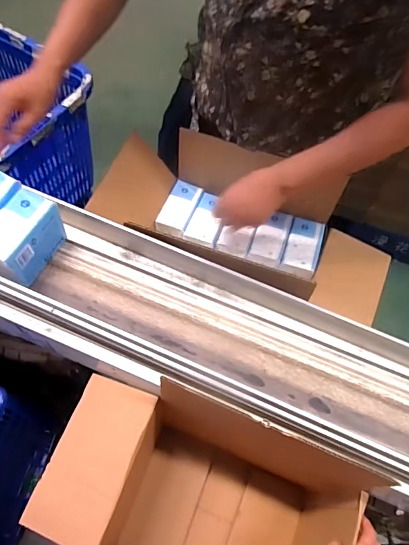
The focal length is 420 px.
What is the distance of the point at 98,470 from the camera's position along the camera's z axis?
561mm

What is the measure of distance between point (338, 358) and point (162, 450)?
420 millimetres

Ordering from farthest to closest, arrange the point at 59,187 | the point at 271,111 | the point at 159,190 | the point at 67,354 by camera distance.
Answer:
the point at 59,187
the point at 159,190
the point at 271,111
the point at 67,354

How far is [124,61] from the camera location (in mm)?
2330

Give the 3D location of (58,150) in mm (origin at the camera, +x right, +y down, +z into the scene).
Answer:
(-393, -309, 1144)

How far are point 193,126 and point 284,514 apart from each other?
30.34 inches

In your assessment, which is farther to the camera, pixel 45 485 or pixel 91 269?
pixel 91 269

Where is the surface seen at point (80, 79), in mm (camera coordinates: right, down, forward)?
(-320, -473, 1124)

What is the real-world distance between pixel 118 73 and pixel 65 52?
1.812m

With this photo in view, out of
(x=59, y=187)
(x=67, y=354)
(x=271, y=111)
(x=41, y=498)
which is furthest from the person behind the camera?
(x=59, y=187)

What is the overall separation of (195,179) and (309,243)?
0.876 ft

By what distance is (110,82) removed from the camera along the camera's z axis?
2371 mm

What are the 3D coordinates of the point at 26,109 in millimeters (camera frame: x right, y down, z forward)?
(-274, -240, 663)

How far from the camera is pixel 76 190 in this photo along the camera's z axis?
1.311m

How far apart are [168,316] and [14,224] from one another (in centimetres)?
25.7

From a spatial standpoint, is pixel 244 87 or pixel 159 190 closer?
pixel 244 87

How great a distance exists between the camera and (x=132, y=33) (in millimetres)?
2265

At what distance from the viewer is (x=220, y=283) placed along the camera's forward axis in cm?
67.9

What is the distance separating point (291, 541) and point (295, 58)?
808 mm

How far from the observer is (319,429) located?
1.707 feet

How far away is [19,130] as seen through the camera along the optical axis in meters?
0.673

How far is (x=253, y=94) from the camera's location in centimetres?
67.3

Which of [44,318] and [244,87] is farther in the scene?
[244,87]
